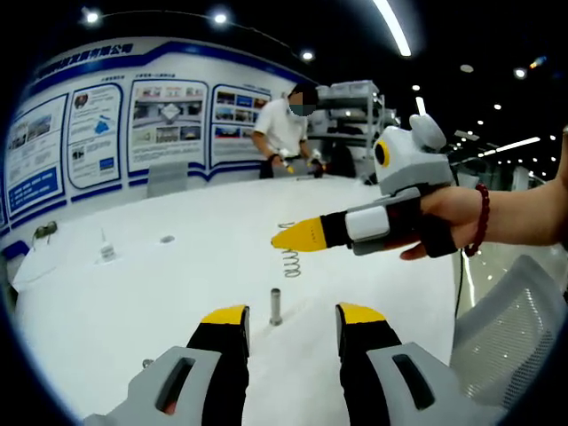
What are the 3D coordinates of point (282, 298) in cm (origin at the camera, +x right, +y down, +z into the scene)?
(-1.0, 12.3, 26.8)

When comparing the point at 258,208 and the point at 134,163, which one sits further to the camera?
the point at 134,163

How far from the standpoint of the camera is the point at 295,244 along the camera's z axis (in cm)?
15.3

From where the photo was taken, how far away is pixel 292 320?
0.743 feet

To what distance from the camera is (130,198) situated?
4.861 ft

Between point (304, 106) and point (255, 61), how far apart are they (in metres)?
1.700

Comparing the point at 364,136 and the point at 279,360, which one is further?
the point at 364,136

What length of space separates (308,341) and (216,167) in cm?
237.5

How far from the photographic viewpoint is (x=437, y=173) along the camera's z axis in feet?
0.406

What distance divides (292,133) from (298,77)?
2.172 meters

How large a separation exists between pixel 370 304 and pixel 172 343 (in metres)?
0.286

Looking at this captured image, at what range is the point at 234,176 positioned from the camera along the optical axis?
2470mm

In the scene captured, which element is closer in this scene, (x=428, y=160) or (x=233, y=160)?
(x=428, y=160)

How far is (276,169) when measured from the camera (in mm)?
1494

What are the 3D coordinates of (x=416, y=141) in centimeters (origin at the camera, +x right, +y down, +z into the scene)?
(11.6, -6.9, 13.2)

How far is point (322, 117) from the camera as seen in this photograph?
253.0 cm

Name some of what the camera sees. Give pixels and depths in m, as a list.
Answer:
- pin [276, 305]: 0.207 m
- person [284, 129]: 1.445 m

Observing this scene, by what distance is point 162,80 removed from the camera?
1282 millimetres
